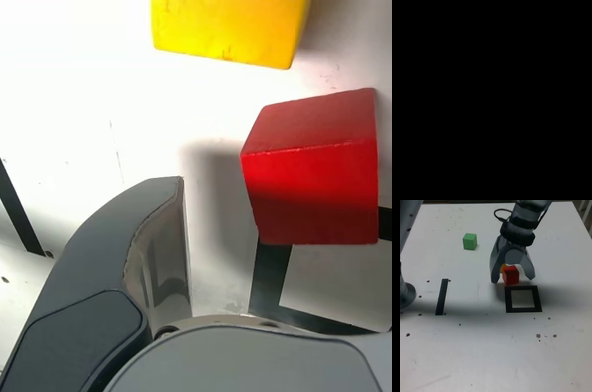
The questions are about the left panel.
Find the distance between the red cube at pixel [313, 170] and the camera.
around 10.6 centimetres
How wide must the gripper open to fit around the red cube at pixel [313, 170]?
around 4.0 centimetres
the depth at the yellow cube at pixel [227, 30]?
around 8.9 centimetres
